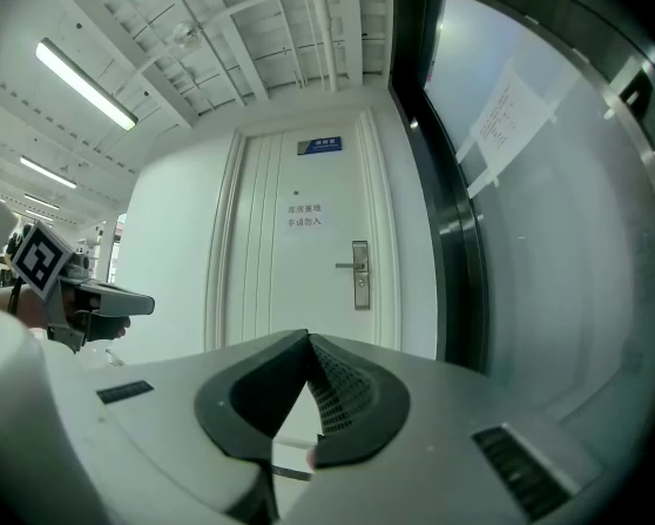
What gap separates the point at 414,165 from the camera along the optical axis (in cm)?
90.4

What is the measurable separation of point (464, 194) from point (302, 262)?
86.7 centimetres

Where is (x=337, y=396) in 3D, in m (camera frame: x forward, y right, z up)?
(0.079, 0.006, -0.067)

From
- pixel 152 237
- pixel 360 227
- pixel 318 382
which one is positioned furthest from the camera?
pixel 152 237

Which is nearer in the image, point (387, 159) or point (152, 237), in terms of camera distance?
point (387, 159)

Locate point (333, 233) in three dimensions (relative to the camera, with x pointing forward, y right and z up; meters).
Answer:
(0.918, 0.035, 0.153)

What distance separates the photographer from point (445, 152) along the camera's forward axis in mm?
758

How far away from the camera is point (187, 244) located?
956 mm

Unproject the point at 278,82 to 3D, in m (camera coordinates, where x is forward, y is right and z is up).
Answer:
(1.108, -0.418, 1.622)

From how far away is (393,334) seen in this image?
76.1 cm

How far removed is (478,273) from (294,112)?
5.088 feet

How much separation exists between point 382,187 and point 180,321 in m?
1.433

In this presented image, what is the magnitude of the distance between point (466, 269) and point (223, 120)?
2086 millimetres

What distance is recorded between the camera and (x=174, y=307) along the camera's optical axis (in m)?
0.898

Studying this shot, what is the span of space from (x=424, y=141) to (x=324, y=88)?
37.98 inches

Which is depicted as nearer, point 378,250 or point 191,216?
point 378,250

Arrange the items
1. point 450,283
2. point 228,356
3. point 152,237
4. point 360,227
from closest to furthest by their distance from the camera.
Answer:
point 228,356
point 450,283
point 360,227
point 152,237

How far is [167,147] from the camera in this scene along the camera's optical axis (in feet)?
3.927

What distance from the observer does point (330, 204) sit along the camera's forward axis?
0.946 m

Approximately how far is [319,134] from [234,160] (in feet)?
2.075

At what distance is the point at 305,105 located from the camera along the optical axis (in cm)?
106.8

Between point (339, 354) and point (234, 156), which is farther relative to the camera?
point (234, 156)

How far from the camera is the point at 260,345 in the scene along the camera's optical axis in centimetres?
8.6
